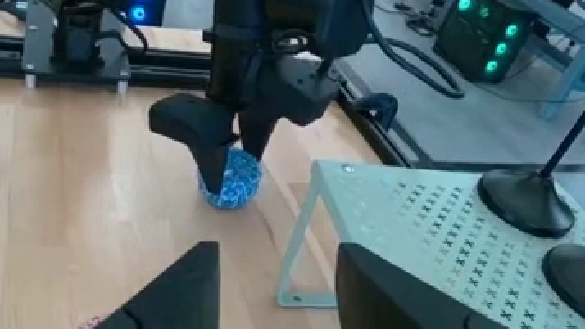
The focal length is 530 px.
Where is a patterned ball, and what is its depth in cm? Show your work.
Position in the image: (241, 180)
Edges: (210, 203), (256, 159)
Apparent span = √((256 - 210)² + (203 - 159)²) = 64 px
True span ≈ 6.2 cm
Distance from the camera = focal length × true span / apparent span = 530 × 6.2 / 64 = 51.3 cm
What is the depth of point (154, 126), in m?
0.449
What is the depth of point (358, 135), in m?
0.705
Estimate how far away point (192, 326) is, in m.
0.074
